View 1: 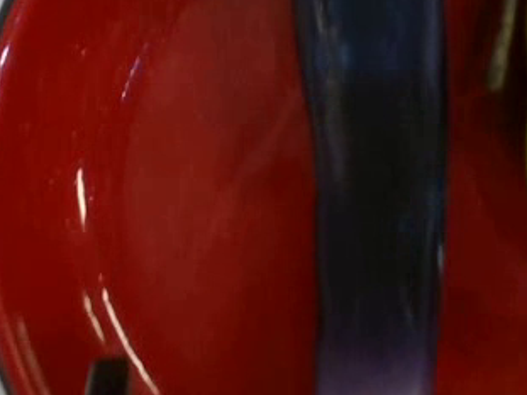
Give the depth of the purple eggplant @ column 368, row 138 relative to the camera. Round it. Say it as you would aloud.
twenty-five centimetres
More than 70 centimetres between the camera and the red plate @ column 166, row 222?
nope
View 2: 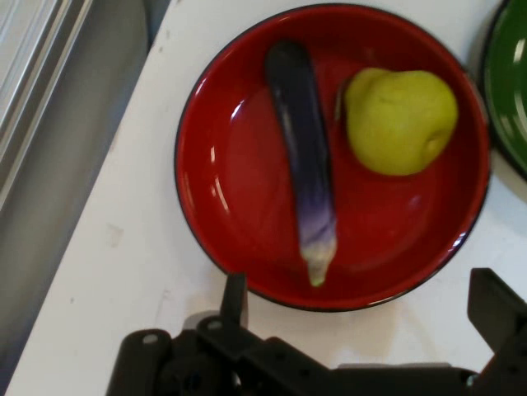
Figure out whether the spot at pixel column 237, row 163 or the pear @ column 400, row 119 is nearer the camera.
the pear @ column 400, row 119
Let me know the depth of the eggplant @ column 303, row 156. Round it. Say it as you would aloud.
thirty-eight centimetres
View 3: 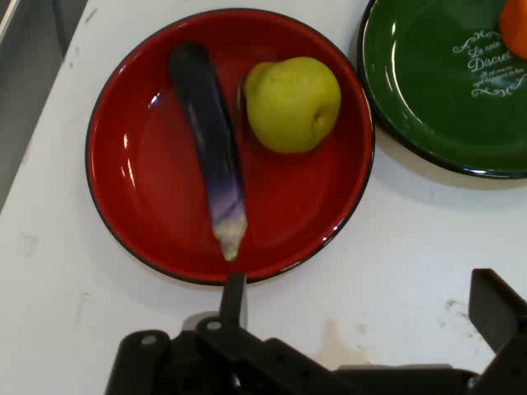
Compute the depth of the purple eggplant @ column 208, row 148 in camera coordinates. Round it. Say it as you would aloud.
forty-one centimetres
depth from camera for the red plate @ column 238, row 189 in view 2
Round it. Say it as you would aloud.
forty-three centimetres
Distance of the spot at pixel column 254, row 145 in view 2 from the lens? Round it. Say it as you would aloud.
forty-three centimetres
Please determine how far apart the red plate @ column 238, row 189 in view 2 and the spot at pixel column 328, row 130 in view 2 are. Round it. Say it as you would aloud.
nine centimetres
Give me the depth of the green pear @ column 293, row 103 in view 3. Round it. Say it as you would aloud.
thirty-eight centimetres
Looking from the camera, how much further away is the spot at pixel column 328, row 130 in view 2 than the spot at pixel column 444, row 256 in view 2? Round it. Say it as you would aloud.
seven centimetres
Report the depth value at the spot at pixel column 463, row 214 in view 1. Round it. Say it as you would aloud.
twenty-nine centimetres
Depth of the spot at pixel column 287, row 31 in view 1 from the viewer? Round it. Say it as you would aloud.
twenty-nine centimetres
